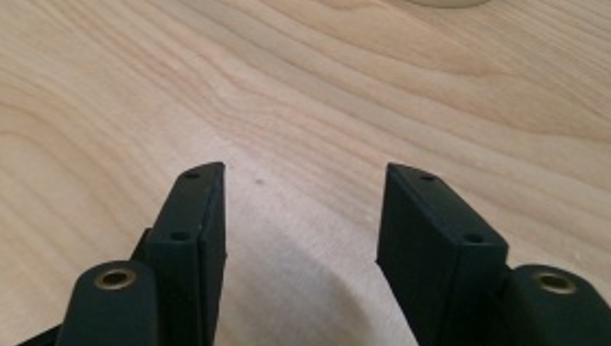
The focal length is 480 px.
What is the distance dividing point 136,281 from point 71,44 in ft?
0.400

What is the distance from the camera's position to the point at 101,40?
0.521 feet

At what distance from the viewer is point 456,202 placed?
8.6cm

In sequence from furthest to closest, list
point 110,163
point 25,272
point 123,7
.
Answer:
point 123,7 → point 110,163 → point 25,272

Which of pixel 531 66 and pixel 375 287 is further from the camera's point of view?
pixel 531 66

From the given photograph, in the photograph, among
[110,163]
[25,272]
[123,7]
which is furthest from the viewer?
[123,7]

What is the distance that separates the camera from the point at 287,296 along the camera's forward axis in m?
0.118

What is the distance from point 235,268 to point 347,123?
58 millimetres

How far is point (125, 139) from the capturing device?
5.42 inches

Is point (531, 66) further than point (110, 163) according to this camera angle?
Yes

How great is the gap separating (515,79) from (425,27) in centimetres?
3.6

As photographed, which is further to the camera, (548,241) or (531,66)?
(531,66)

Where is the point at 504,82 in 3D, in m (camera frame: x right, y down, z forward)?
(0.067, -0.031, 0.168)

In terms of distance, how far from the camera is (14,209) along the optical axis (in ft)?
0.398

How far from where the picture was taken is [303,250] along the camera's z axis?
12.5 centimetres

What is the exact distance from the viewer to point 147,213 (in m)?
0.126

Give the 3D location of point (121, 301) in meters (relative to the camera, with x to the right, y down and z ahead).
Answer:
(-0.025, 0.017, 0.061)

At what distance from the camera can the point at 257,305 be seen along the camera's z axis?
115mm

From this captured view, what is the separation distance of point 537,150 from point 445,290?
94mm

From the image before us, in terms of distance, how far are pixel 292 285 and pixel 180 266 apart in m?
0.053

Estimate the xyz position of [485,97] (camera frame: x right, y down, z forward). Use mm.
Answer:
(59, -25, 163)

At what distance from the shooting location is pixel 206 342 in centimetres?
7.5

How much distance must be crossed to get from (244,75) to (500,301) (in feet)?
0.360
